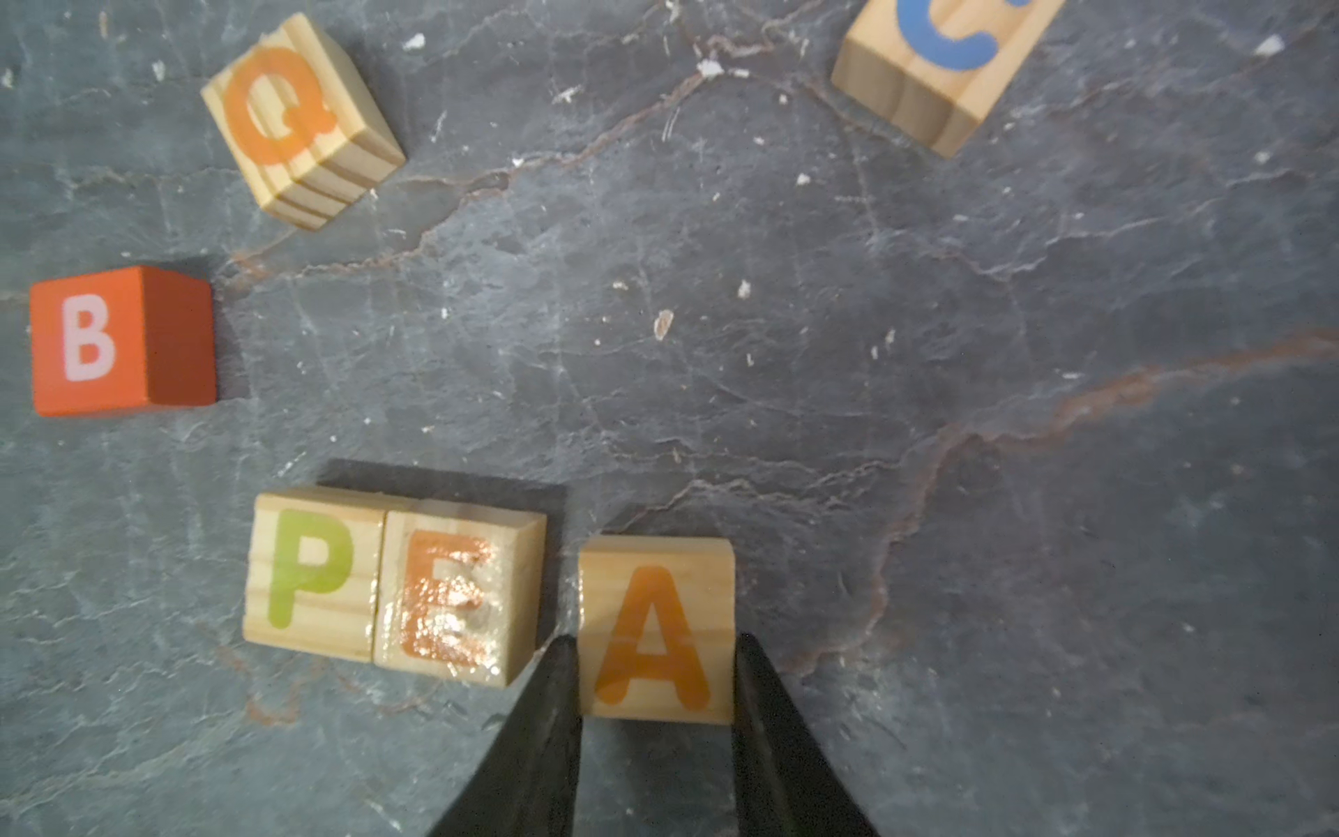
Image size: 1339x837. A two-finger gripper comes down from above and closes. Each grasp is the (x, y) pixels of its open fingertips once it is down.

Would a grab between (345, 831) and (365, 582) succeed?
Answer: No

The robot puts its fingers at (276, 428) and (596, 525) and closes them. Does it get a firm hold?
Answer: No

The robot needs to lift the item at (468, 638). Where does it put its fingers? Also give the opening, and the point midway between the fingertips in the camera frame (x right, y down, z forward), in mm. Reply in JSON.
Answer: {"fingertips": [[401, 694], [424, 445]], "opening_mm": 53, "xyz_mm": [-56, 35, 107]}

